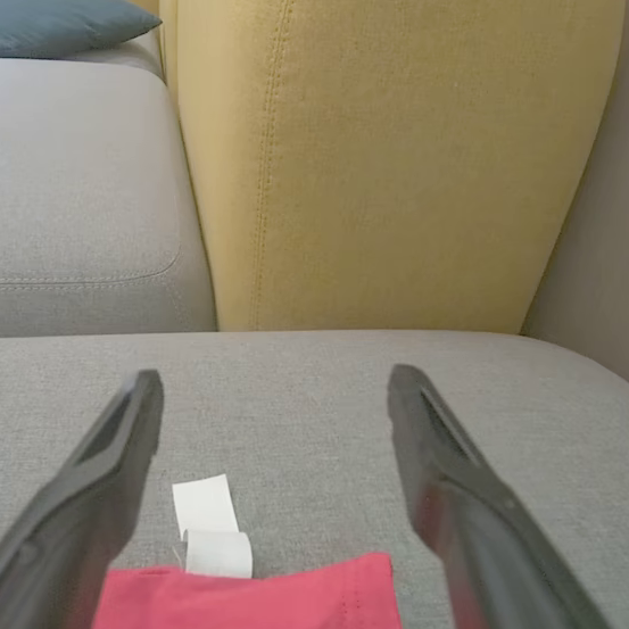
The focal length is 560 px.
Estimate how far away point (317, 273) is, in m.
0.479
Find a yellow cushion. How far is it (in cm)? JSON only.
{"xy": [395, 15], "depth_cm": 37.8}
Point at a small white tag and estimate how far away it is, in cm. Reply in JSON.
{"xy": [217, 549], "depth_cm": 22.1}
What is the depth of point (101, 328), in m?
0.522
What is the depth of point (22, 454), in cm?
26.6
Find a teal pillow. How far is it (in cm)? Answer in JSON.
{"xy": [51, 21], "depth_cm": 138.3}
